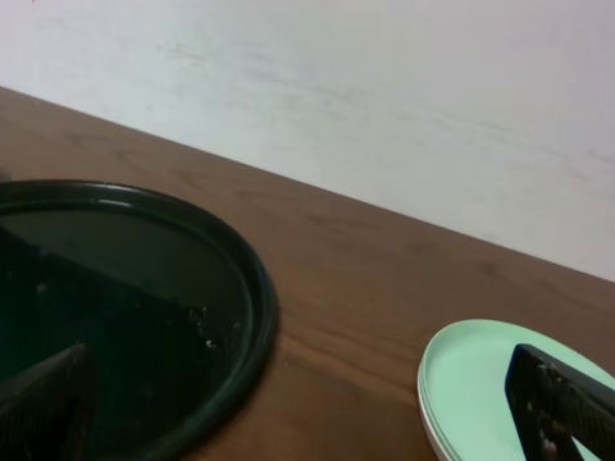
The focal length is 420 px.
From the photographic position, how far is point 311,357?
0.335 m

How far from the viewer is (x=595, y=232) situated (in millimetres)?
531

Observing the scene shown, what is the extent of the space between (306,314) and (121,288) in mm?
163

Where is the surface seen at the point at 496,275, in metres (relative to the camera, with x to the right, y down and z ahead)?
(0.228, 0.055, 0.509)

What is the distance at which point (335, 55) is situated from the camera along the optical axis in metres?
0.536

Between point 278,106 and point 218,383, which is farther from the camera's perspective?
point 278,106

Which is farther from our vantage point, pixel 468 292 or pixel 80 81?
pixel 80 81

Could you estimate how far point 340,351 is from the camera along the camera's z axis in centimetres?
34.8

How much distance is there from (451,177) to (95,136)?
1.738 ft

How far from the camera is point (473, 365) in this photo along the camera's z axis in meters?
0.352

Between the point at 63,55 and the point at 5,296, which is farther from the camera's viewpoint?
the point at 63,55

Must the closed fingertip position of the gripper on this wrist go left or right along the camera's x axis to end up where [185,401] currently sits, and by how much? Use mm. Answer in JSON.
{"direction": "left", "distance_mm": 77}

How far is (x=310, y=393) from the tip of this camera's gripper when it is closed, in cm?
22.6

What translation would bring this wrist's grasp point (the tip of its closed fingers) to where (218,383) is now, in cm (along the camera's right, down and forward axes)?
(-5.8, 7.1, 19.0)

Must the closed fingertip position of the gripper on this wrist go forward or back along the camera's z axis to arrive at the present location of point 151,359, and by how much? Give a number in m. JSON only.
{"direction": "forward", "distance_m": 0.199}

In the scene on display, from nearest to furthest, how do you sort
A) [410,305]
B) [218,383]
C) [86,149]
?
[218,383]
[410,305]
[86,149]

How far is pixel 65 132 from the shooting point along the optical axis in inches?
24.52

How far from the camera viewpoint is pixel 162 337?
1.028 feet

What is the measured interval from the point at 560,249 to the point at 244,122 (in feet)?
1.540

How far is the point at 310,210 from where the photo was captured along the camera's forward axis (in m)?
0.560

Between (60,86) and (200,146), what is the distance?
28.4cm

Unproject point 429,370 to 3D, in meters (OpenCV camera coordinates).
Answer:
(0.095, 0.109, 0.326)

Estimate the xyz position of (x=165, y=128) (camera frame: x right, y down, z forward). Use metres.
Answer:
(-0.229, -0.165, 0.664)

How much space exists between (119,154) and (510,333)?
0.541m

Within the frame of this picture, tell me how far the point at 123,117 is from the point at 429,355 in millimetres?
608

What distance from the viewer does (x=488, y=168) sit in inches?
21.18

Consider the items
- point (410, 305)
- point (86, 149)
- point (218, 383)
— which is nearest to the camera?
point (218, 383)
